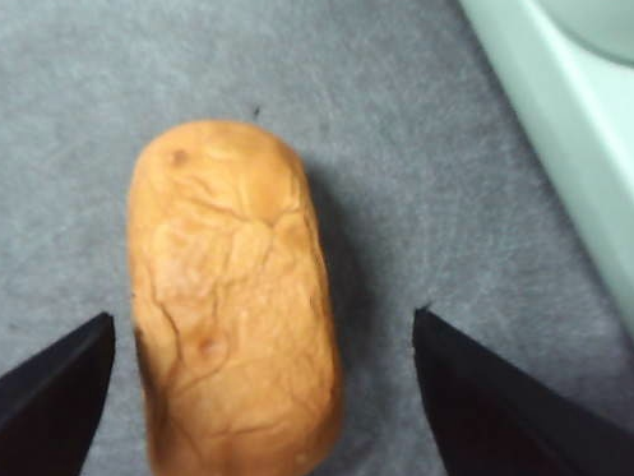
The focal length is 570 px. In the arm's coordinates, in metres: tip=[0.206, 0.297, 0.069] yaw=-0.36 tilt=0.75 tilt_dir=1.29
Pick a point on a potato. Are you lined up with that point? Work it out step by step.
Potato: pixel (234, 309)
Where the gripper would land if lowered vertically: (267, 330)
Error right in the image ≈ -0.007 m
Error up in the image ≈ 0.004 m
Image right, in the arm's axes = (cos(yaw), sin(yaw)) = (cos(-0.36), sin(-0.36)) = (0.936, -0.352)
Image up, in the arm's axes = (-sin(yaw), cos(yaw)) = (0.352, 0.936)
Move = error right × image right + error up × image up = -0.007 × (0.936, -0.352) + 0.004 × (0.352, 0.936) = (-0.005, 0.006) m
Target = tip + move = (0.206, 0.297) + (-0.005, 0.006) = (0.201, 0.303) m
Length of the move = √((-0.005)² + 0.006²) = 0.008 m
Lined up (within 0.02 m)? 0.008 < 0.02, so yes
